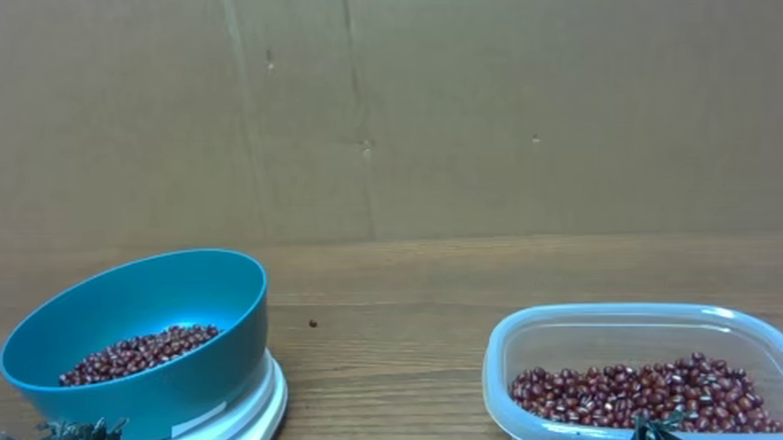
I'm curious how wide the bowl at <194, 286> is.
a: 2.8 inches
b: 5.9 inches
b

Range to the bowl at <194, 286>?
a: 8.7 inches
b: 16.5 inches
b

